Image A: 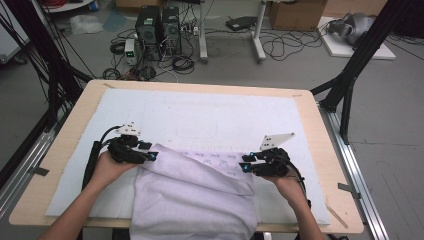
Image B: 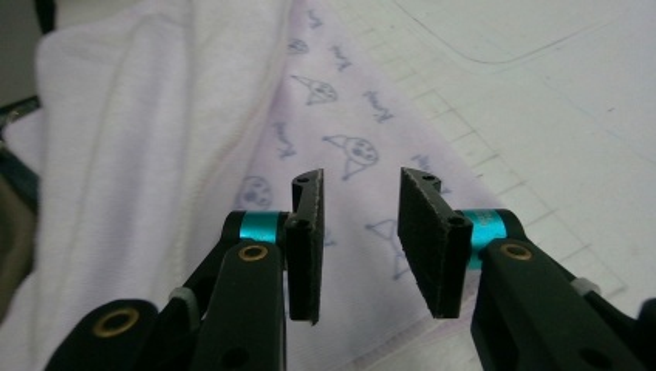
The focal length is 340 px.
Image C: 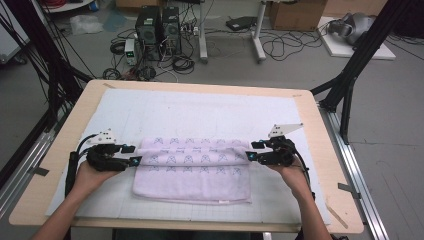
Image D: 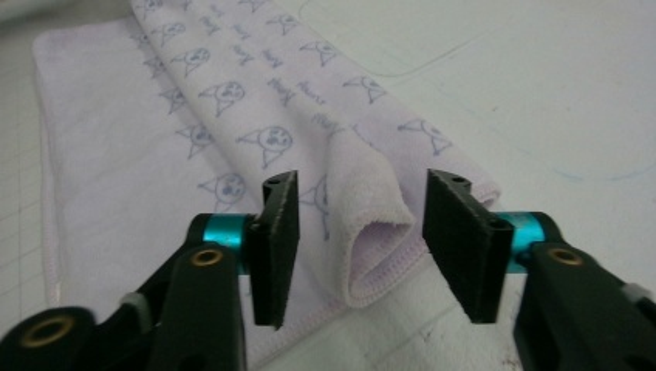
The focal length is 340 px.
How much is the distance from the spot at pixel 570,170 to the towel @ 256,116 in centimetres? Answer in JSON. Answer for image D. {"estimate_cm": 18}
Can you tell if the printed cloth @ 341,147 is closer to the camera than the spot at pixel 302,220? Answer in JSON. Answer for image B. {"estimate": false}
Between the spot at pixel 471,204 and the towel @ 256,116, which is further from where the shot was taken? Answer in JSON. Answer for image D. {"estimate": "towel @ 256,116"}
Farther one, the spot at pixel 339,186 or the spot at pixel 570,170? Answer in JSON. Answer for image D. {"estimate": "spot at pixel 570,170"}
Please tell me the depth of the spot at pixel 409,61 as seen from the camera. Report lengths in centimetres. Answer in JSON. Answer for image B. {"estimate_cm": 22}
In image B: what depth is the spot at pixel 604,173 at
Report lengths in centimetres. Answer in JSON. {"estimate_cm": 17}
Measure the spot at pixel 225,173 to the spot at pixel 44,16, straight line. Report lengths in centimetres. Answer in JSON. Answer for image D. {"estimate_cm": 36}
